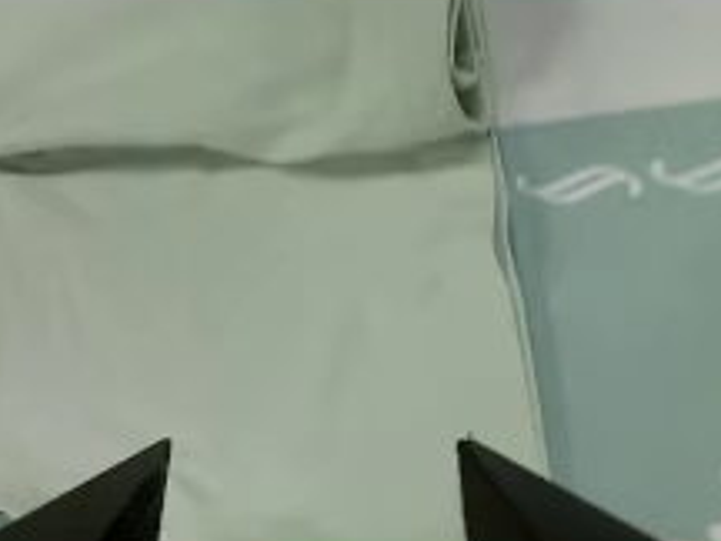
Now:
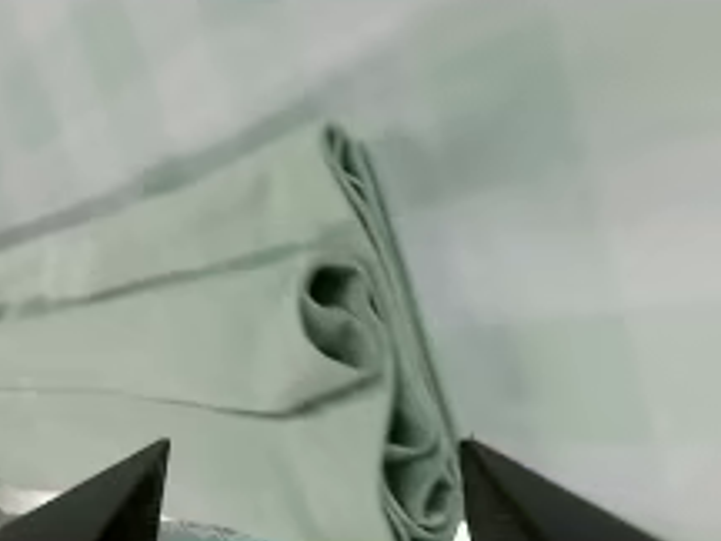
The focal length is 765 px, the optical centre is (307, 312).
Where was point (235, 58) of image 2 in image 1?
out of view
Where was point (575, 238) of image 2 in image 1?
out of view
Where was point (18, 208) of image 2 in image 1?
out of view
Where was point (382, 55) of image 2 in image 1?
out of view
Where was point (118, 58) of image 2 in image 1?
out of view
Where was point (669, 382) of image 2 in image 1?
out of view
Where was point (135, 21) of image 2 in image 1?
out of view
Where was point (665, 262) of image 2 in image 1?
out of view
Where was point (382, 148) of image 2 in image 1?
out of view
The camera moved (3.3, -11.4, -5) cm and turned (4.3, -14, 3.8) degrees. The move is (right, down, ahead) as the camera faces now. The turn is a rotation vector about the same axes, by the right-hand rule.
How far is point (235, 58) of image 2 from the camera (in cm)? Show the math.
Match in image 1: out of view, so can't triangulate
Depth by eye ≈ 25.6 cm
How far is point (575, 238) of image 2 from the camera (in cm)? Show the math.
Match in image 1: out of view, so can't triangulate
Depth by eye ≈ 20.2 cm
